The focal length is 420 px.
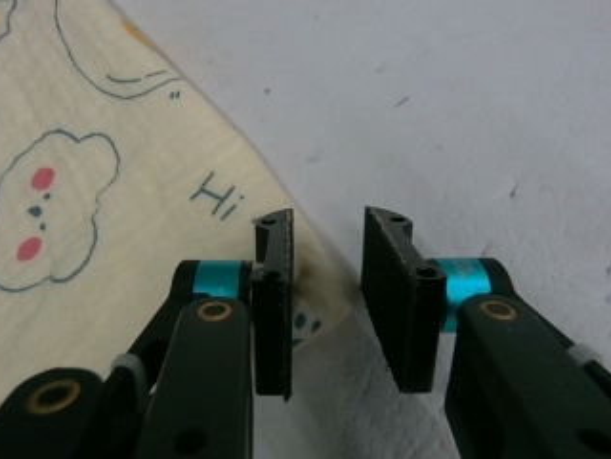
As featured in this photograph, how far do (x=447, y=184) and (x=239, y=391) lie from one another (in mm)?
86

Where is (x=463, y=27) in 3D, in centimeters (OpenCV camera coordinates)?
(5.1, -6.5, 13.6)

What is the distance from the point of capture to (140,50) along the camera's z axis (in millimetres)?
152

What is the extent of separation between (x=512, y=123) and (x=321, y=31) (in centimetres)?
7.0

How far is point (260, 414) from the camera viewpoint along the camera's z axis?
0.330ft

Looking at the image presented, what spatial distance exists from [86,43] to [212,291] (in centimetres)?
13.5

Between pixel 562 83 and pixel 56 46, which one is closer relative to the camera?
pixel 562 83

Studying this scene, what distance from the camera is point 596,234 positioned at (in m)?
0.11

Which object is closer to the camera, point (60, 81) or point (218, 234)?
point (218, 234)

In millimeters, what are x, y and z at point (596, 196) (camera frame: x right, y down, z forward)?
(74, -9, 109)

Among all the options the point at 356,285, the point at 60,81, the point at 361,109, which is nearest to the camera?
the point at 356,285

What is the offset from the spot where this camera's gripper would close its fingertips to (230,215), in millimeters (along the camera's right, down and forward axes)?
(-26, -11, 10)

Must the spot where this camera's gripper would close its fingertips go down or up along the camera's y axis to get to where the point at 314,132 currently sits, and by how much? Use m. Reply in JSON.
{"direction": "up", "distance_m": 0.036}

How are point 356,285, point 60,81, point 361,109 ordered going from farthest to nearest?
1. point 60,81
2. point 361,109
3. point 356,285

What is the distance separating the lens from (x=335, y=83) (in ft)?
0.44

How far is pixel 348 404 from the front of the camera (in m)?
0.10

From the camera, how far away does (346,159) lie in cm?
12.4

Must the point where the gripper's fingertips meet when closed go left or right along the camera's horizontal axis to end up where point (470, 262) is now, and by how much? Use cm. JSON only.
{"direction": "right", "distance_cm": 2.7}

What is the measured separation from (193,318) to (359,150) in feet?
0.26

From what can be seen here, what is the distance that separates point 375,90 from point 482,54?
0.114 feet

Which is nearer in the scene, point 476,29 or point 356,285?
point 356,285

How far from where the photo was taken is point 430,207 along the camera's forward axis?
114 millimetres

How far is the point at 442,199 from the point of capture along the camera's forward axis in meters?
0.12

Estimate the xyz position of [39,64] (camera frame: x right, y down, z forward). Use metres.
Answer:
(-0.107, -0.066, 0.160)

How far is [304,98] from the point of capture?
0.14 m

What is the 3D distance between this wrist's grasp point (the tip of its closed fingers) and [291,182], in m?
0.02
